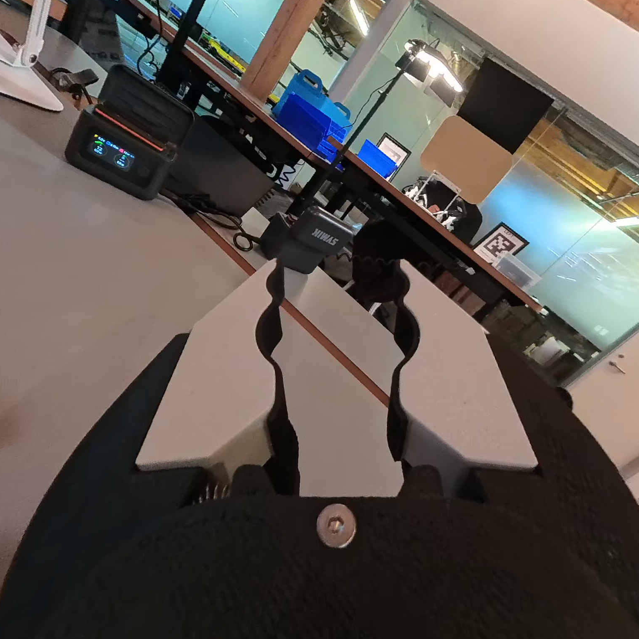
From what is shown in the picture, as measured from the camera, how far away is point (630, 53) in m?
2.497

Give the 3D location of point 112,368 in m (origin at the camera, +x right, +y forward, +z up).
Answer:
(-0.107, 0.186, -0.024)

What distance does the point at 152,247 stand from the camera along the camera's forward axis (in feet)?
0.932

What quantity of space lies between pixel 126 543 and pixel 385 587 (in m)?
0.039

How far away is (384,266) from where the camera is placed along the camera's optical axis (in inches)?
61.34

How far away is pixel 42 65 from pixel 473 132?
1.363 metres

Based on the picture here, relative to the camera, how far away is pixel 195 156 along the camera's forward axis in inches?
18.19

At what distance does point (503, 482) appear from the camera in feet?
0.197

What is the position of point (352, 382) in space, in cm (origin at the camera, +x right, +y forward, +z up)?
(3.3, 32.0, -5.7)

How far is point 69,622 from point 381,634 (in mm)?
38

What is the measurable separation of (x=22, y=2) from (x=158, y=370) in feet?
2.776

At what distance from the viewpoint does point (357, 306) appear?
1.588ft

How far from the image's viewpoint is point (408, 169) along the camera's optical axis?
133.45 inches

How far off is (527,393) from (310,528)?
54mm

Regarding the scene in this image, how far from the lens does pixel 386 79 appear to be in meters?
3.337

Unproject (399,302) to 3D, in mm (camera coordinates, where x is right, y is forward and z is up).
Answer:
(26, 107, 6)

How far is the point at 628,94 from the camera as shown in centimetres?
257.4

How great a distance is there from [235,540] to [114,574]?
0.052ft
